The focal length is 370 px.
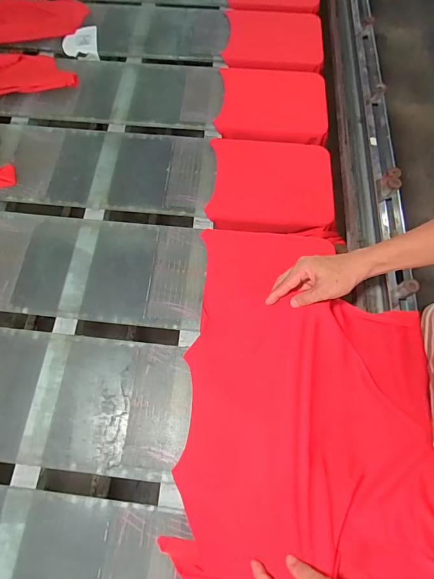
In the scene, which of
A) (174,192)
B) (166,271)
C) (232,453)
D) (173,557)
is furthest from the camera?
(174,192)

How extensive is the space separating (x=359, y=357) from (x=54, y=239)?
0.58m

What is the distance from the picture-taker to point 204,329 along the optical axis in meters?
0.63

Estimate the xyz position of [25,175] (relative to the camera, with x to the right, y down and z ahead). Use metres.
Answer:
(-0.419, -0.250, 0.754)

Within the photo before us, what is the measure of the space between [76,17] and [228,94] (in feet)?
1.57

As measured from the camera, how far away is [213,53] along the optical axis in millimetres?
879

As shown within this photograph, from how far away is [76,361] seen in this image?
23.81 inches

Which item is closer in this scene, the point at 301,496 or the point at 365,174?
the point at 301,496

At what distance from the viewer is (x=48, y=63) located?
84.2 centimetres

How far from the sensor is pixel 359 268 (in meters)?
0.56

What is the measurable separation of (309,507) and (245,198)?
53.3 centimetres

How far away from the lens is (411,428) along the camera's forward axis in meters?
0.57

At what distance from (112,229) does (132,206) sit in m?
0.06

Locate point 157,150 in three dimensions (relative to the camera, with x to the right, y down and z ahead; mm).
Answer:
(-129, -303, 767)

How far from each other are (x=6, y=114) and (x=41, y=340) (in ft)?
1.83

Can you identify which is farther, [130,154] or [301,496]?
[130,154]

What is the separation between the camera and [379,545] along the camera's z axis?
1.755ft

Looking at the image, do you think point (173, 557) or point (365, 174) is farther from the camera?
point (365, 174)

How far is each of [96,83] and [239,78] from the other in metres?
0.36

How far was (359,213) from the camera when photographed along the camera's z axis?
0.74 metres

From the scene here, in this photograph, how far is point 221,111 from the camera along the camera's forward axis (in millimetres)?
812

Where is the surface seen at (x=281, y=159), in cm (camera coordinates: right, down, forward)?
(13.7, -28.0, 78.4)

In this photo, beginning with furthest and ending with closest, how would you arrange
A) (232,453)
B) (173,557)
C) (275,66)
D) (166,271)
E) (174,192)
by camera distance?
(275,66)
(174,192)
(166,271)
(232,453)
(173,557)
